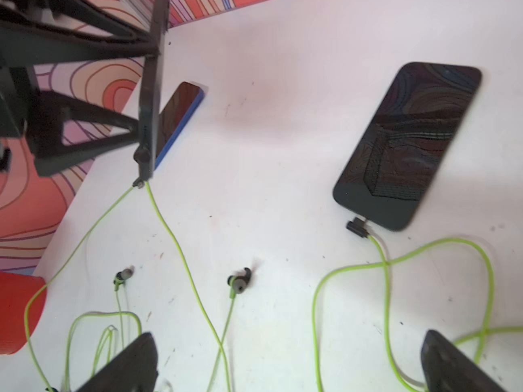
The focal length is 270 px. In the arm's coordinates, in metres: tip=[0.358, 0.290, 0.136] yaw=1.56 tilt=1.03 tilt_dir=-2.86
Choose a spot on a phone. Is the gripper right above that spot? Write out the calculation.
Phone: at (383, 183)
Where the gripper would land: (369, 350)
Offset right in the picture ≈ 0.030 m
Offset up in the picture ≈ 0.118 m
Picture right, in the arm's axes = (cos(yaw), sin(yaw)) = (cos(1.56), sin(1.56)) = (0.011, 1.000)
Picture up, in the arm's axes = (-sin(yaw), cos(yaw)) = (-1.000, 0.011)
Move = offset right · picture right + offset up · picture up = 0.030 · (0.011, 1.000) + 0.118 · (-1.000, 0.011) = (-0.118, 0.031) m
New position = tip + move = (0.358, 0.290) + (-0.118, 0.031) = (0.240, 0.321) m
Length of the move = √((-0.118)² + 0.031²) = 0.122 m
Lined up (within 0.02 m)? 0.122 ≥ 0.02, so no
